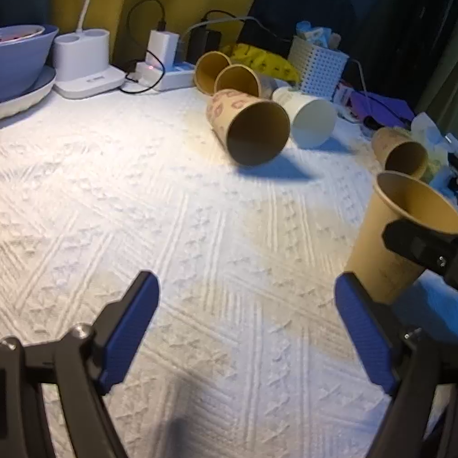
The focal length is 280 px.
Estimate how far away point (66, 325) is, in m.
0.117
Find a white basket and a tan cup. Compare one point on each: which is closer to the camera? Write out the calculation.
White basket: at (320, 67), depth: about 49.9 cm
Tan cup: at (252, 126), depth: about 28.3 cm
Comparison: 28.3 < 49.9
Closer to the camera: tan cup
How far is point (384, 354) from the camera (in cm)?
6.7
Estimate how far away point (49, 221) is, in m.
0.159
